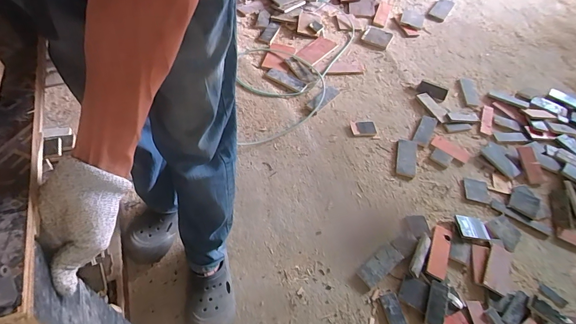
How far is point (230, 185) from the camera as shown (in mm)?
698

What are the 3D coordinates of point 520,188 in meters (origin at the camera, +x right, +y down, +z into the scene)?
(0.860, 0.100, 1.198)

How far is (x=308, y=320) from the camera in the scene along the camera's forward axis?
88.3 cm

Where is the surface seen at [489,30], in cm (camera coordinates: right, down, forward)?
(110.5, -72.0, 177.6)

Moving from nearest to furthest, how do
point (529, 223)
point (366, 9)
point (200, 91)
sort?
point (200, 91) → point (529, 223) → point (366, 9)

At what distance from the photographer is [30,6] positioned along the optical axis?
34.2 cm

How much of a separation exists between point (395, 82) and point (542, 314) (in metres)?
1.070

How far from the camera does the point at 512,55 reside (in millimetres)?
1752

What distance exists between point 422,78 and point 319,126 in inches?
23.86

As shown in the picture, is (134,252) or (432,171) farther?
(432,171)

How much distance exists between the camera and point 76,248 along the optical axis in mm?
327

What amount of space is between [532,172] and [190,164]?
1.281 metres

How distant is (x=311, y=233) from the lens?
1.048 metres

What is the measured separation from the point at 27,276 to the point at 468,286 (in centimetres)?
107.2

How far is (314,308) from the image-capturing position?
2.961 feet

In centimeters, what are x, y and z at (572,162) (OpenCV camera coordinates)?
(121.0, 0.3, 137.5)

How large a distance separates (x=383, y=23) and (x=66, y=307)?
195.1 cm

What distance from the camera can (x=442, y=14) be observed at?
1963mm

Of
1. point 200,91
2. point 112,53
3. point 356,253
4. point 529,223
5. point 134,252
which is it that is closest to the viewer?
point 112,53

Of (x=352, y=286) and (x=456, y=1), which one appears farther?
(x=456, y=1)

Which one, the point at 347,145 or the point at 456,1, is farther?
the point at 456,1

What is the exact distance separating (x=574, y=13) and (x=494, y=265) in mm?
1641

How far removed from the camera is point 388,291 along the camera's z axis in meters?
0.943
